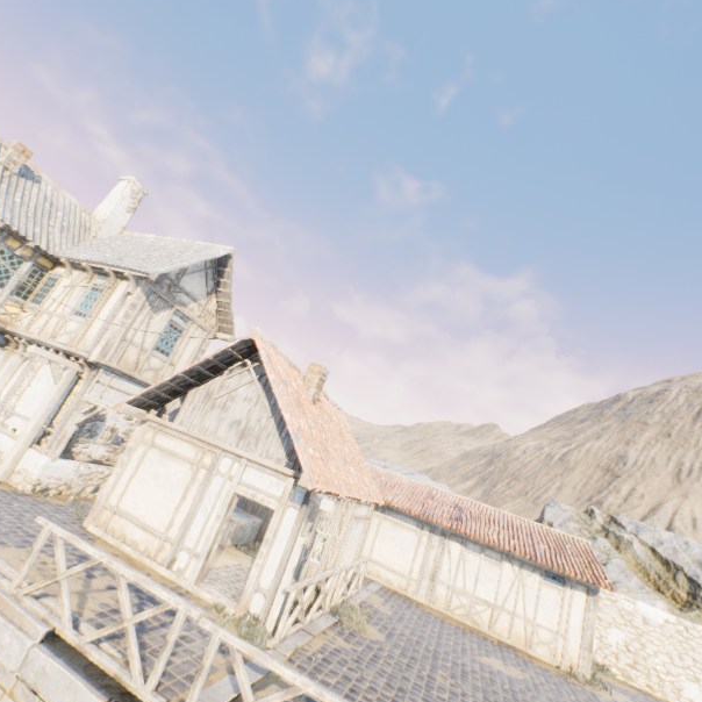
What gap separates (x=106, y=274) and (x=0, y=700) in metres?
11.6

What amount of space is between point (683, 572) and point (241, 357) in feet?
78.4

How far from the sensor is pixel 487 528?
15.6 m

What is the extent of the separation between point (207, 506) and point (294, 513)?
230 cm

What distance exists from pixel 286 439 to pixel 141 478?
4.21 m

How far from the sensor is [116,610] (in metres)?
6.60

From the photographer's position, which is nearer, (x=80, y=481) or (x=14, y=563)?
(x=14, y=563)

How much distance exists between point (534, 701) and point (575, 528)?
1699cm

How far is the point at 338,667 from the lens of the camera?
24.5ft

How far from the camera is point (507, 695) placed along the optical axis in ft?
29.9

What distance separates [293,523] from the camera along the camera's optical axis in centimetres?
842

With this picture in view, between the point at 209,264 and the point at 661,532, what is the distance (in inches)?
1123

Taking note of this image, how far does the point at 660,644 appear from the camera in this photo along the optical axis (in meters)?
14.7

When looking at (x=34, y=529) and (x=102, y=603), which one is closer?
(x=102, y=603)

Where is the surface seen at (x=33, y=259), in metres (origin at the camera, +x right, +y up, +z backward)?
(-11.37, 3.26, -13.50)

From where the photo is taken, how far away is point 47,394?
11.6 m

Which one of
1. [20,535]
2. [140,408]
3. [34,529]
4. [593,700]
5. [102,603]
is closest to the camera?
[102,603]

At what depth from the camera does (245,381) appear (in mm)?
10158

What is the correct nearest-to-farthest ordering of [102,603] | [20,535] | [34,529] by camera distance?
1. [102,603]
2. [20,535]
3. [34,529]

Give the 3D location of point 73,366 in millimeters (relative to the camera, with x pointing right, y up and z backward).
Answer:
(-8741, -503, -11908)

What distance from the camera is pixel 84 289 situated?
13106 mm

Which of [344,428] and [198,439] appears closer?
[198,439]

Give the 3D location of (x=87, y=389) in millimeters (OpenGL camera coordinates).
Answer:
(-8323, -1239, -11937)
